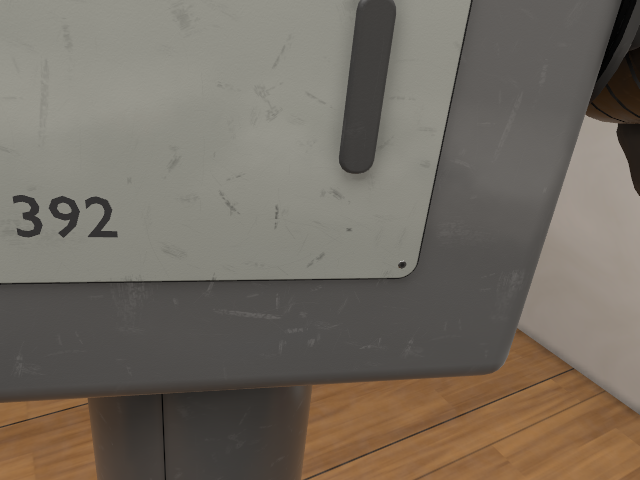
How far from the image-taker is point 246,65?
7.13 inches

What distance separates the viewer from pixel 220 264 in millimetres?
214

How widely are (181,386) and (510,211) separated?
0.543ft

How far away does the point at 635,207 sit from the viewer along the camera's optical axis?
1.714m

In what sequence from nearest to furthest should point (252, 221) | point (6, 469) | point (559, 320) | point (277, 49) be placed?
point (277, 49)
point (252, 221)
point (6, 469)
point (559, 320)

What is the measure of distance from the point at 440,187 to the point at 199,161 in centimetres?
9.7

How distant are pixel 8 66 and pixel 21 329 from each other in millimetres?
102

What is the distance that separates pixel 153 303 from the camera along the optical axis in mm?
217

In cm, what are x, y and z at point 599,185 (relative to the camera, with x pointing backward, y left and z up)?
(-180.9, -95.1, 18.6)

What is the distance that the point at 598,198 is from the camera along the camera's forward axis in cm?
181.8

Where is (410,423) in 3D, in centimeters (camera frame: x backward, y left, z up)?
(-166.1, -28.3, -57.4)

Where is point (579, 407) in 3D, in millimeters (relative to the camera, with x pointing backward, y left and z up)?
(-1806, -882, -569)

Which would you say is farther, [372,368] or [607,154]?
[607,154]

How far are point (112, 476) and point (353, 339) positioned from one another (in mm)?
192

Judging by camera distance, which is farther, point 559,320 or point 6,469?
point 559,320

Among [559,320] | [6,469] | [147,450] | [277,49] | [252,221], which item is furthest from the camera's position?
[559,320]

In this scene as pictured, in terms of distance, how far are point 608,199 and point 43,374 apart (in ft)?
6.285

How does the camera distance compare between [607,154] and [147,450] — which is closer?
[147,450]

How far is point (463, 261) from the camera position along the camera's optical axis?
238 mm

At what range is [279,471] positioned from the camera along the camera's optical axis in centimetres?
34.2

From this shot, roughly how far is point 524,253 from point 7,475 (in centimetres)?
154.7

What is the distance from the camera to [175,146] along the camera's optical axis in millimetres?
189

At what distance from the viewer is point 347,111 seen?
0.193 metres
